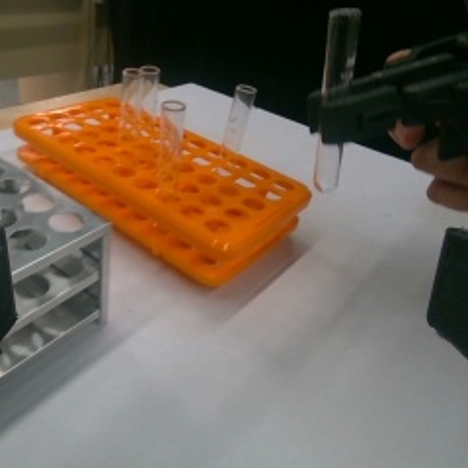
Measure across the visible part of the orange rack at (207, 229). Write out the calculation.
Real size ≈ 24.1 cm
Edge pixels: (16, 123), (273, 242)
Size in pixels = √((273 - 16)² + (242 - 123)²) = 283 px
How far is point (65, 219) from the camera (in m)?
0.22
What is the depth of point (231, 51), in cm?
130.0
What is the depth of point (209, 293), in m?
0.30
